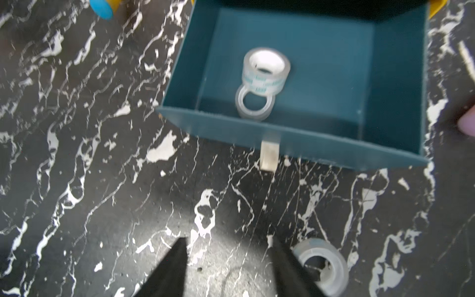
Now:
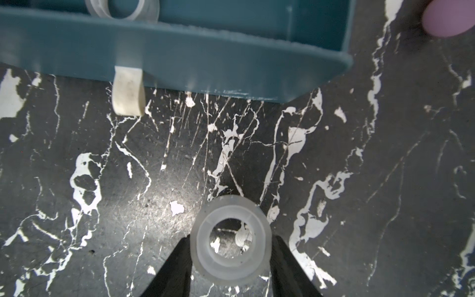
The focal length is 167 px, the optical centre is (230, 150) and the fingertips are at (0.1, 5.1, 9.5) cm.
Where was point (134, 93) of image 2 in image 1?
[275, 158]
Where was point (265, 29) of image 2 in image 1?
[343, 121]
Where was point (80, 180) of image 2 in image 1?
[201, 209]
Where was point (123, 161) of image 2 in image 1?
[235, 198]
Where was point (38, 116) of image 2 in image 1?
[182, 161]
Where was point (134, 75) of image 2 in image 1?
[275, 147]
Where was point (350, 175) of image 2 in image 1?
[418, 234]
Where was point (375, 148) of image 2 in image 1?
[437, 214]
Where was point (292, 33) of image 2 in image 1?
[364, 126]
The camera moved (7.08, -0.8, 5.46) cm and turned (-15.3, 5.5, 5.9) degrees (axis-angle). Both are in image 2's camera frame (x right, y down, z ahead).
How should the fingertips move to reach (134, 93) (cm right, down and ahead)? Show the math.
Same point in image 1: (275, 158)
Lens distortion: small
Corrected for the turn = (275, 158) rotated by (15.3, -5.5, -5.9) degrees = (257, 109)
Disparity in x = 257 − 134 = 123 px
Pixels from centre = 257 − 230 = 27 px
Depth = (focal length × move right − pixels from centre × move ahead) / disparity = (167 × 7.08 − 27 × 5.46) / 123 = (1182.36 − 147.42) / 123 = 1034.94 / 123 = 8.4 cm
Right of the camera ≈ -4.8 cm
Down from the camera ≈ -2.7 cm
Offset = (right, down, depth) − fingertips = (-4.8, -2.7, 8.4) − (0.1, 5.1, 9.5) = (-4.9, -7.8, -1.1) cm
Would closing now pinch that exact spot? no
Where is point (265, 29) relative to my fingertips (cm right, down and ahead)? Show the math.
Same point in image 1: (343, 121)
Lens distortion: small
Corrected for the turn = (343, 121) rotated by (15.3, -5.5, -5.9) degrees = (324, 63)
Disparity in x = 324 − 265 = 59 px
Pixels from centre = 324 − 230 = 94 px
Depth = (focal length × move right − pixels from centre × move ahead) / disparity = (167 × 7.08 − 94 × 5.46) / 59 = (1182.36 − 513.24) / 59 = 669.12 / 59 = 11.3 cm
Right of the camera ≈ 2.4 cm
Down from the camera ≈ -7.7 cm
Offset = (right, down, depth) − fingertips = (2.4, -7.7, 11.3) − (0.1, 5.1, 9.5) = (2.3, -12.8, 1.8) cm
Would closing now pinch that exact spot? no
